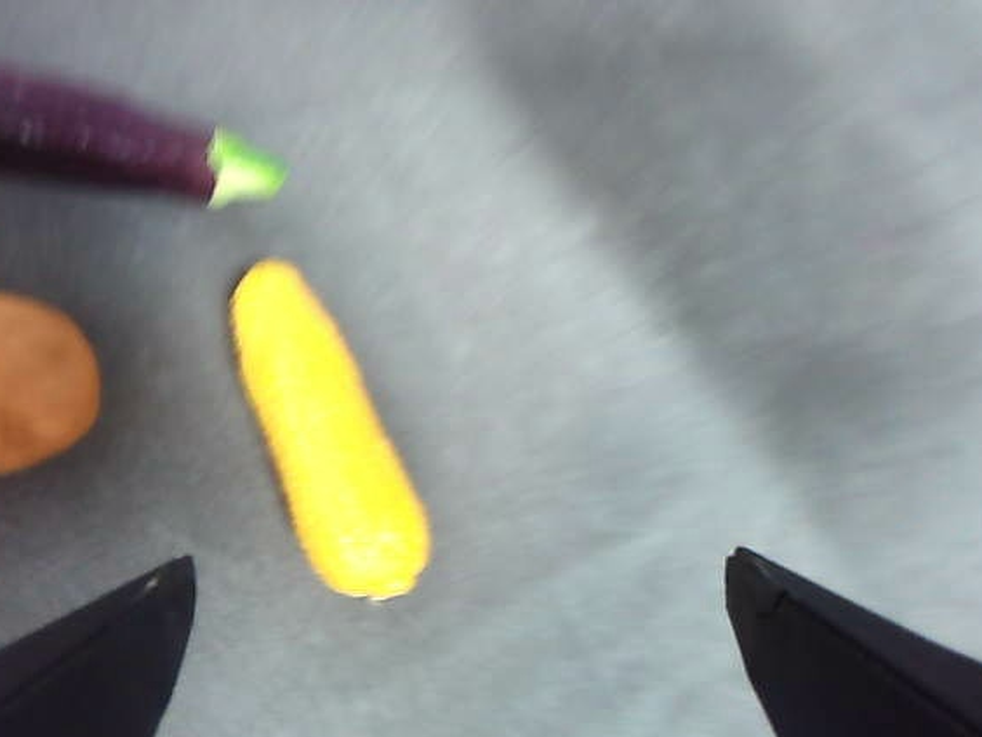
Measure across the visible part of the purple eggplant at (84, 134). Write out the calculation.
Physical size ≈ 3.5 cm
Edge pixels: (74, 182), (94, 92)
Apparent size = √((94 − 74)² + (182 − 92)²) = 92 px
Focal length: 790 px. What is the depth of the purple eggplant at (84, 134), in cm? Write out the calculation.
Depth = focal length × physical size ÷ apparent size = 790 × 3.5 ÷ 92 = 30.1 cm
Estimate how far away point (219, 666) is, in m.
0.278
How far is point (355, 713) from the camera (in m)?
0.287
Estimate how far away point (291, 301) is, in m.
0.297
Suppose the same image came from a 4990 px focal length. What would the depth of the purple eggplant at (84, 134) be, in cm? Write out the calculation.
Depth = focal length × physical size ÷ apparent size = 4990 × 3.5 ÷ 92 = 189.8 cm
